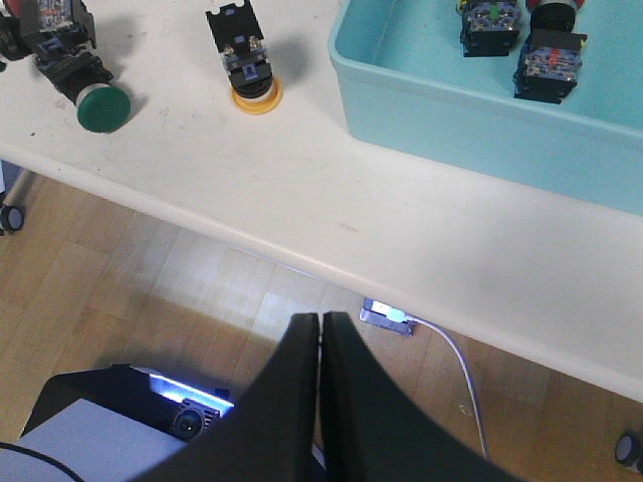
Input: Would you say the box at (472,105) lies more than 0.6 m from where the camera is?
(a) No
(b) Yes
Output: (a)
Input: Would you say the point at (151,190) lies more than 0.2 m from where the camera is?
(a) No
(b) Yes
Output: (b)
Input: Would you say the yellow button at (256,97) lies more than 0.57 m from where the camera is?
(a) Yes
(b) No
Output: (b)
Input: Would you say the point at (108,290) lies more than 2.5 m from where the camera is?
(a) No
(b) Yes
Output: (a)
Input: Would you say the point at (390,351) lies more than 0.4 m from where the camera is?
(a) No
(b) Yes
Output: (b)
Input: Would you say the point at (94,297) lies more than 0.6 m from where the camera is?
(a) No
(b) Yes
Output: (b)
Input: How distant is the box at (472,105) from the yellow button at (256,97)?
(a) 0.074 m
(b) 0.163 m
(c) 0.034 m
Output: (b)
